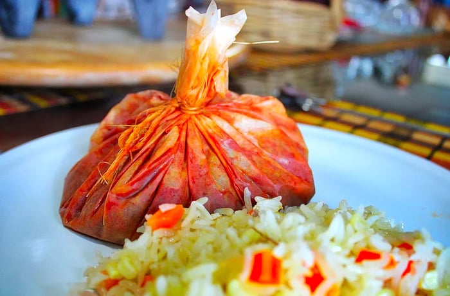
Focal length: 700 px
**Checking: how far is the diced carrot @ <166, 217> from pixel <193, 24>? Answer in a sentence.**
The actual distance between the diced carrot @ <166, 217> and pixel <193, 24> is close to 0.077 metres.

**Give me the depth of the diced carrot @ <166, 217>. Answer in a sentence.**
From where the picture was taken, the diced carrot @ <166, 217> is about 0.253 metres away.

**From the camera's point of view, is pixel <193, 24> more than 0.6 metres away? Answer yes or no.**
No

